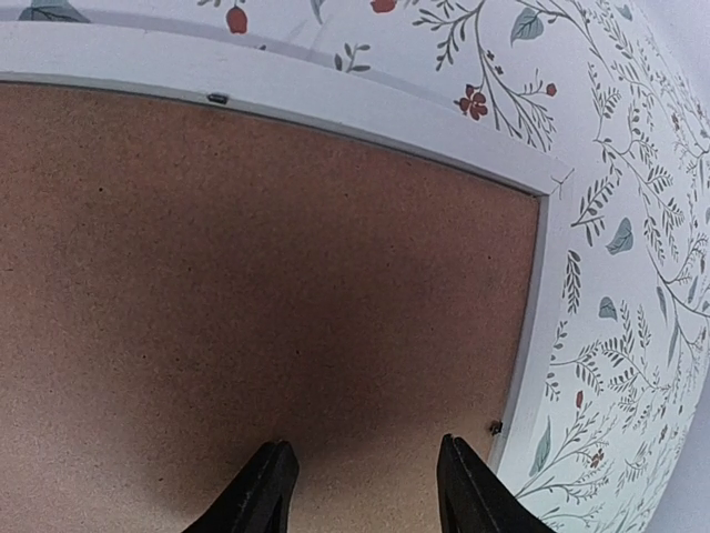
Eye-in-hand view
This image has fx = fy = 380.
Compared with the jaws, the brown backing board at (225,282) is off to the left.
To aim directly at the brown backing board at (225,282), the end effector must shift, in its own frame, up.
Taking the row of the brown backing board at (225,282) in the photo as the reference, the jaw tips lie below it.
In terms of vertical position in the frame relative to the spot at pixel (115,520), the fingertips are further up.
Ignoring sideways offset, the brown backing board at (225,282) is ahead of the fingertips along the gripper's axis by 0.017 m.
